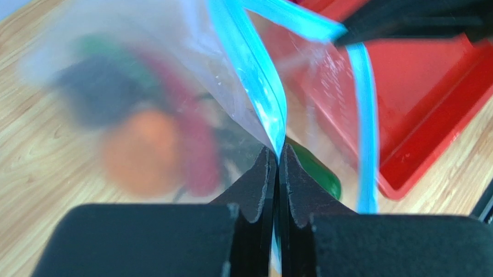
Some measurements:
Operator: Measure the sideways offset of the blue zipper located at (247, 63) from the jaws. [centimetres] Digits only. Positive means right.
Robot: -1.3
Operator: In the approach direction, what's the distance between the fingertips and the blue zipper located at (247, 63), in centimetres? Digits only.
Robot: 1.5
